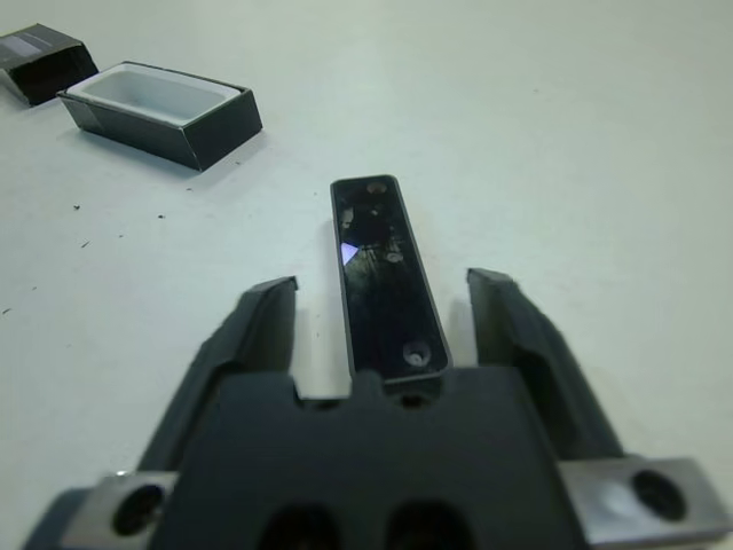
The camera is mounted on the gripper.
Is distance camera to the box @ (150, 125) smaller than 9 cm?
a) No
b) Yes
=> a)
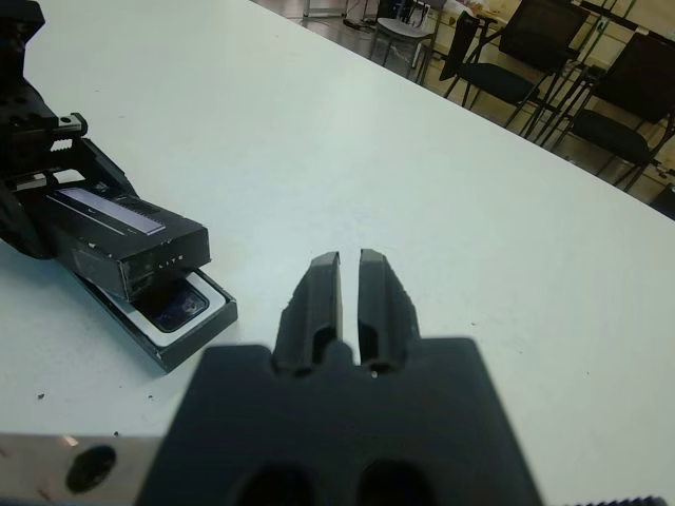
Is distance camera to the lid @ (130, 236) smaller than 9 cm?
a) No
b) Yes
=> a)
